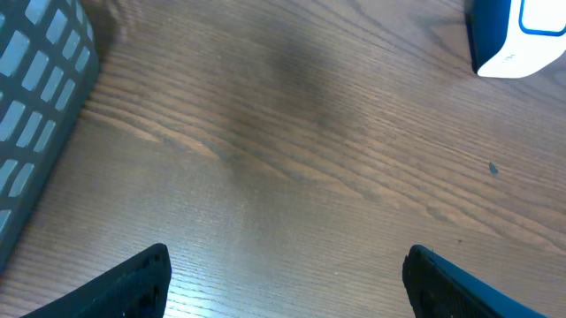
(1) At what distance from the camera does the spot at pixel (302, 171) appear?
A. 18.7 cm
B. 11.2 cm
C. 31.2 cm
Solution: C
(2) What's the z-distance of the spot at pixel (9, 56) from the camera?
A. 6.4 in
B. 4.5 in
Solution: A
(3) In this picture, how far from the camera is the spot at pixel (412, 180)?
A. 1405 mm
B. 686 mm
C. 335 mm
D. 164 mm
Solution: C
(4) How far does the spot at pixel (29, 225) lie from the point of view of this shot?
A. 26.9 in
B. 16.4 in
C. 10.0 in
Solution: C
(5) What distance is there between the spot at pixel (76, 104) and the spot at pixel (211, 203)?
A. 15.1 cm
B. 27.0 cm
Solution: A
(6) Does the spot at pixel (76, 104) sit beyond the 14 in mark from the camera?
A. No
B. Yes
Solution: A
